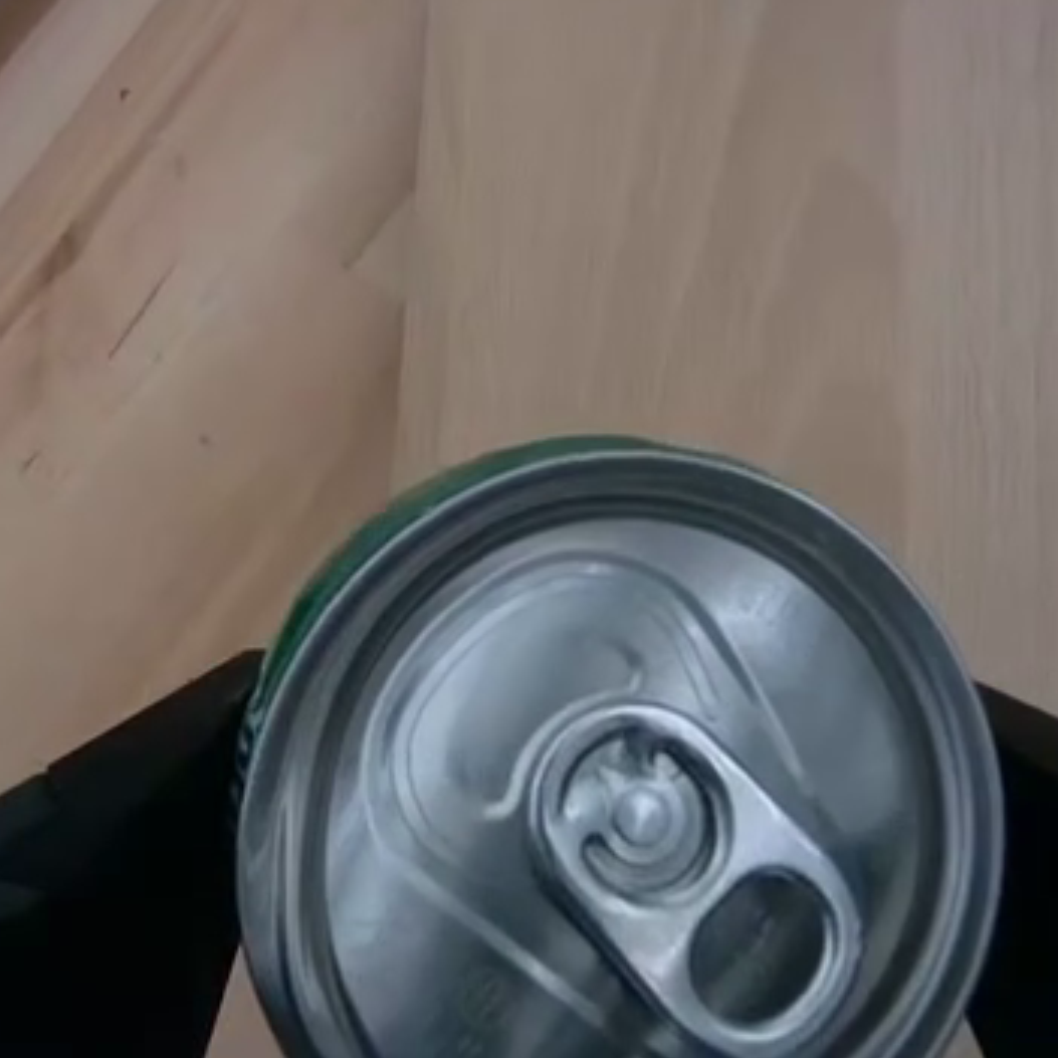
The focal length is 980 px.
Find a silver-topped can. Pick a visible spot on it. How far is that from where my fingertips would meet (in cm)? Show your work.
Where the fingertips would meet: at (580, 704), depth ≈ 11.0 cm
Silver-topped can: at (619, 827), depth ≈ 6.3 cm
Forward = object depth − fingertip depth = 6.3 − 11.0 = -4.7 cm
Right of the fingertips ≈ -0.2 cm
Down from the fingertips ≈ 0.0 cm
Straight-line distance = √(forward² + right² + down²) = √((-4.7)² + (-0.2)² + 0.0²) = 4.7 cm
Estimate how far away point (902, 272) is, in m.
0.201
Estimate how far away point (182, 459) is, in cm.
23.8
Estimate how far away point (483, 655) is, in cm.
6.9
